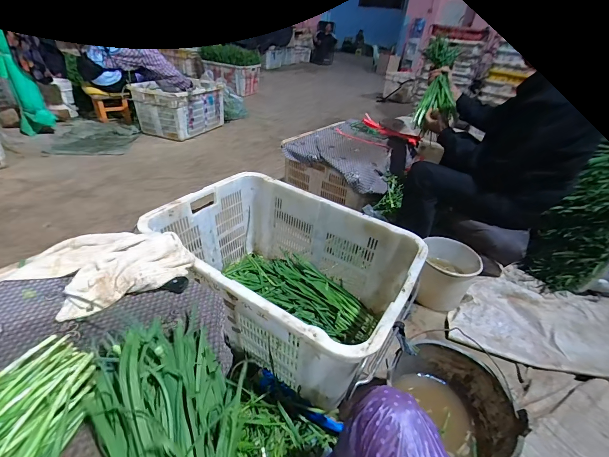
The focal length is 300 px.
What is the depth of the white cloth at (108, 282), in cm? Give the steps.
Endpoints: (0, 281), (194, 257)
Physical span: about 39.8 cm
Apparent span = sqrt((194 - 0)^2 + (281 - 257)^2) = 195 px
Distance = focal length * physical span / apparent span = 300 * 39.8 / 195 = 61.2 cm
